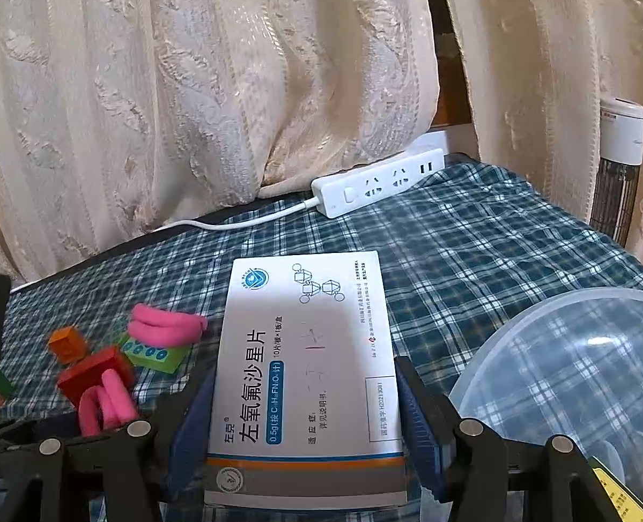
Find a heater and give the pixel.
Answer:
(620, 168)

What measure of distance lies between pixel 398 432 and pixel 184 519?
0.133 meters

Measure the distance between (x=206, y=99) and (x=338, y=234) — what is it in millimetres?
221

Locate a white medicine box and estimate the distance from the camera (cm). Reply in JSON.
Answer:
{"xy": [306, 371], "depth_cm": 10.5}

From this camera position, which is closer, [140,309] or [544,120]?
[140,309]

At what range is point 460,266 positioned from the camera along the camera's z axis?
25.9 cm

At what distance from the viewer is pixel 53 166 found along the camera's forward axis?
393 millimetres

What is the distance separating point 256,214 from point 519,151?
0.428m

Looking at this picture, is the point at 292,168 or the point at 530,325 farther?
the point at 292,168

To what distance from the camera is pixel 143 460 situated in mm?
61

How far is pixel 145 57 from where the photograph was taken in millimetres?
345

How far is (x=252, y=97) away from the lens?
36.8 centimetres

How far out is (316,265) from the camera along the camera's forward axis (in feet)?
0.441

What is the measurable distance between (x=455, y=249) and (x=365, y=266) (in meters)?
0.179

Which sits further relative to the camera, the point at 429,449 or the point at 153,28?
the point at 153,28

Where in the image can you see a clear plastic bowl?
[601, 382]

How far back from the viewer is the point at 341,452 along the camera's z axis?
3.41 inches

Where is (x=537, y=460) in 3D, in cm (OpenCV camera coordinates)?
(5.7, 5.1, 6.1)

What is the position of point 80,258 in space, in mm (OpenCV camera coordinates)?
(-454, -10, 504)

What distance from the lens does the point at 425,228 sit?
0.324m
